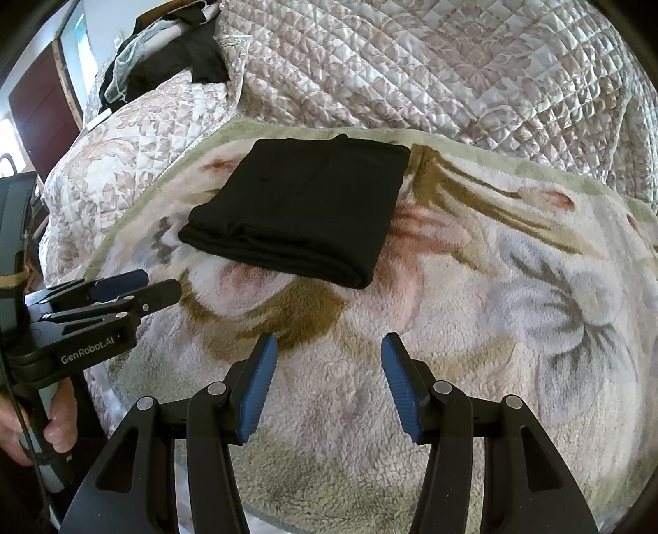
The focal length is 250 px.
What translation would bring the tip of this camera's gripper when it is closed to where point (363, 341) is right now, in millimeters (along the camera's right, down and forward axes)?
(22, 5, 25)

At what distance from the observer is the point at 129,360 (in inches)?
6.28

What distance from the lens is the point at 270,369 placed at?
0.341ft

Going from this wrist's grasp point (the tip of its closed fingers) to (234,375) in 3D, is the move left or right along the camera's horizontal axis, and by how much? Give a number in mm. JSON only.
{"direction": "left", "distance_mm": 35}

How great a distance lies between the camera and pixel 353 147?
26.7 centimetres

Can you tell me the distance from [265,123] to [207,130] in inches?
4.71

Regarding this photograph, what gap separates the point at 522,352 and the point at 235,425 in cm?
17.1

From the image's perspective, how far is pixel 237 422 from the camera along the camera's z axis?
0.06 metres

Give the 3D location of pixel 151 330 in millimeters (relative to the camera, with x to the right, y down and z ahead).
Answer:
(-153, 48, 178)

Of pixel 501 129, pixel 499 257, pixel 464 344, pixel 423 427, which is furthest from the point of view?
pixel 501 129

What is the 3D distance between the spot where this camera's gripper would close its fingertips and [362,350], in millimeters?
31

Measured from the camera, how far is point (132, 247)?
249 mm

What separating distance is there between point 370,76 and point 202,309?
0.43 meters

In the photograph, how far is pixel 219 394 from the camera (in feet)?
0.23

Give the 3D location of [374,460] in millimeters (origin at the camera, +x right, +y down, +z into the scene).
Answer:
(25, 99, 107)

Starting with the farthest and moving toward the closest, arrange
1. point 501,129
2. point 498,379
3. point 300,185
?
point 501,129 → point 300,185 → point 498,379

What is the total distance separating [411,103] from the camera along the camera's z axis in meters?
0.34

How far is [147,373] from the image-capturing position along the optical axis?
15.2 cm

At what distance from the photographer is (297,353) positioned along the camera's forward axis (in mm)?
153

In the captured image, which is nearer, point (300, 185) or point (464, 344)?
point (464, 344)

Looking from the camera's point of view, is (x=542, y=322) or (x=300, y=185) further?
(x=300, y=185)

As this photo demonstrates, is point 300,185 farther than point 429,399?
Yes

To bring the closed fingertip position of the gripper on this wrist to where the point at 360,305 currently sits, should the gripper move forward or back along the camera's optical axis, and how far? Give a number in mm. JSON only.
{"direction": "forward", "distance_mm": 42}

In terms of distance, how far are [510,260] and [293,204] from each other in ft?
0.64

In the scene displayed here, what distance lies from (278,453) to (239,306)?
4.43 inches

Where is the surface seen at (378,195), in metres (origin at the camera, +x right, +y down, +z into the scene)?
(0.044, -0.069, 0.206)

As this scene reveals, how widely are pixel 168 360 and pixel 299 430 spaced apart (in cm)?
11.4
